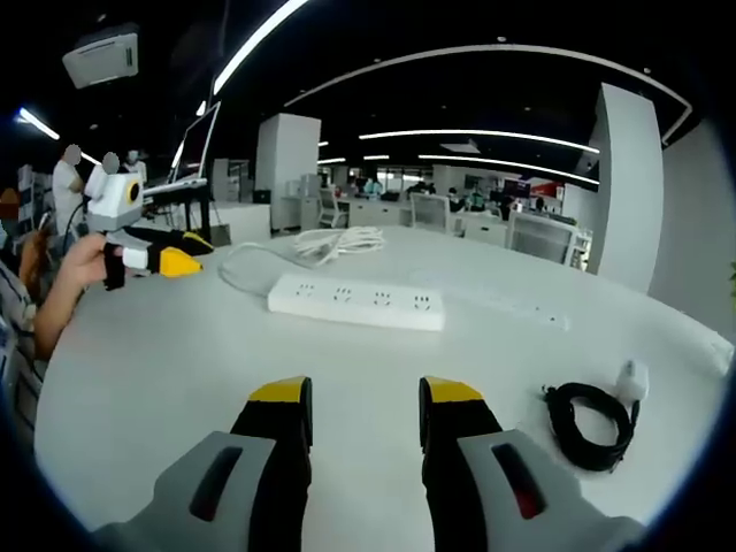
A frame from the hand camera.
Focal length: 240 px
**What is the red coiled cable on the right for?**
Unclear, but that cable is black, not red.

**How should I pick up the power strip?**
Grip it across its narrow width and lift gently so its cord doesn't snag.

**Guess how far the object near [357, 303] is from the lens. In mm, please. Return JSON.**
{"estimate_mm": 265}

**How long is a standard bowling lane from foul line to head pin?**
A standard bowling lane is 60 feet from the foul line to the head pin.

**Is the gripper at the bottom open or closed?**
The gripper is open, with a gap between its jaws.

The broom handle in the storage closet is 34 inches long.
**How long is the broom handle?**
34 inches.

**The length of the object near [357, 303] is what in mm? Return JSON.**
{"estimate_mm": 202}

